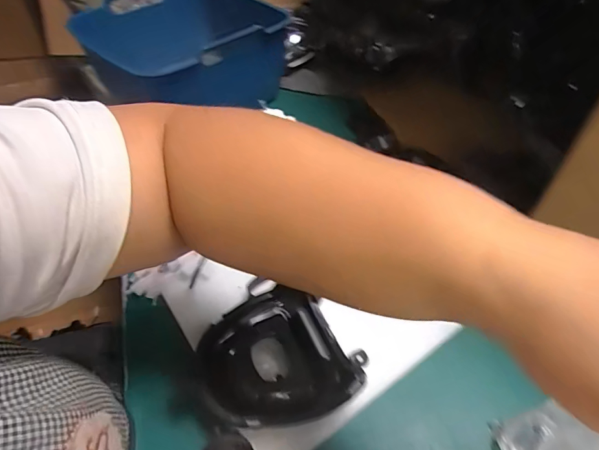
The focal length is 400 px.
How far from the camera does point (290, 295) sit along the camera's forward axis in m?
0.41

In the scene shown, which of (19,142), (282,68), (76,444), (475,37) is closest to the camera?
(19,142)

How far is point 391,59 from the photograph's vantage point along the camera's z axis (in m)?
0.66

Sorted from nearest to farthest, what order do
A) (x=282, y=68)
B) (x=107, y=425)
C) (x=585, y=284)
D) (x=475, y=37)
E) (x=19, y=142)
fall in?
(x=585, y=284) → (x=19, y=142) → (x=107, y=425) → (x=475, y=37) → (x=282, y=68)

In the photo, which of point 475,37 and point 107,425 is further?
point 475,37

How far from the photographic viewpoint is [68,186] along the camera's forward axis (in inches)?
8.03

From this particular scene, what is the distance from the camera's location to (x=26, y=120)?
0.21m

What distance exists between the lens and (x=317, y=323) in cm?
38.9

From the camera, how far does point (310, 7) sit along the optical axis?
76.8 centimetres

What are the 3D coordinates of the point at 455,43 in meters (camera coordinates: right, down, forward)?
(0.243, -0.282, 0.623)

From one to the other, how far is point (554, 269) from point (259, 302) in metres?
0.31

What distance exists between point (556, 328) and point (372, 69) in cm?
63.4

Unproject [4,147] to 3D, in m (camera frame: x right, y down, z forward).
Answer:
(-0.142, -0.037, 0.193)

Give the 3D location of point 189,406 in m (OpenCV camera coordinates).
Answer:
(-0.105, 0.173, 0.382)

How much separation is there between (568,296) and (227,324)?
0.31m

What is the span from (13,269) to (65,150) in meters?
0.07

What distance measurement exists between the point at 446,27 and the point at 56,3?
127.1cm

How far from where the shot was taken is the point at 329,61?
76.6 centimetres

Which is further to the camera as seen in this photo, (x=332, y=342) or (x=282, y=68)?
(x=282, y=68)

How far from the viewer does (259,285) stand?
448 millimetres

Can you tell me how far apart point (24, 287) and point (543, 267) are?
0.24 meters

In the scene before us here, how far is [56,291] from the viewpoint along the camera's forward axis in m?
0.23

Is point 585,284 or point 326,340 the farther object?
point 326,340
